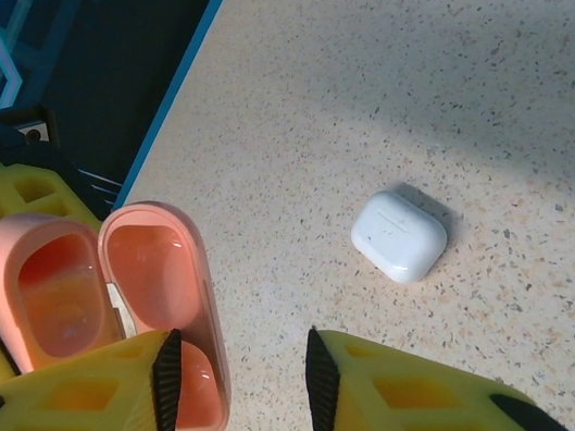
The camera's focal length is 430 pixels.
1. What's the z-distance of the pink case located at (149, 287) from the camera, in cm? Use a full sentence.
Looking through the camera, the pink case located at (149, 287) is about 9cm away.
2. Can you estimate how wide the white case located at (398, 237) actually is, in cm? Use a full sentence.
The width across the white case located at (398, 237) works out to 6cm.
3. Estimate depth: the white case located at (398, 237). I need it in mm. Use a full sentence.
The estimated depth of the white case located at (398, 237) from the camera is 253mm.
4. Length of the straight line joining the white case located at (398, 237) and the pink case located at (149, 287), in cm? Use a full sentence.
The 3D distance between the white case located at (398, 237) and the pink case located at (149, 287) comes to 20cm.
